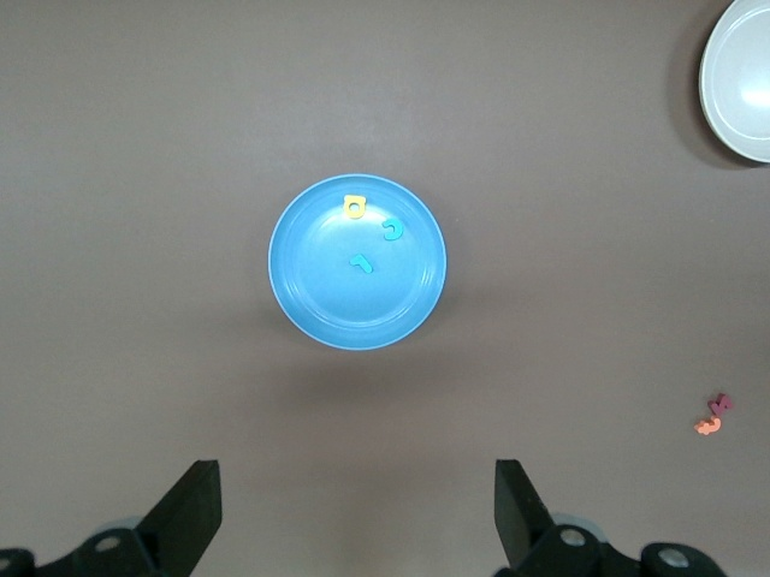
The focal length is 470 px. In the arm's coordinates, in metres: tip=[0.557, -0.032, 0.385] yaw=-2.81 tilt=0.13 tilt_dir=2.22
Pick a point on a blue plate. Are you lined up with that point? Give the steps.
Blue plate: at (348, 314)
Where the gripper would land: (365, 278)
Gap right in the image ≈ -0.022 m
Gap up in the image ≈ -0.041 m
Image right, in the arm's axes = (cos(yaw), sin(yaw)) = (cos(-2.81), sin(-2.81)) = (-0.946, -0.326)
Image up, in the arm's axes = (-sin(yaw), cos(yaw)) = (0.326, -0.946)
Move = gap right × image right + gap up × image up = -0.022 × (-0.946, -0.326) + (-0.041) × (0.326, -0.946) = (0.007, 0.046) m
New position = tip + move = (0.557, -0.032) + (0.007, 0.046) = (0.564, 0.014) m
Distance to move = √(0.007² + 0.046²) = 0.047 m
Lined up (within 0.02 m)? 0.047 ≥ 0.02, so no
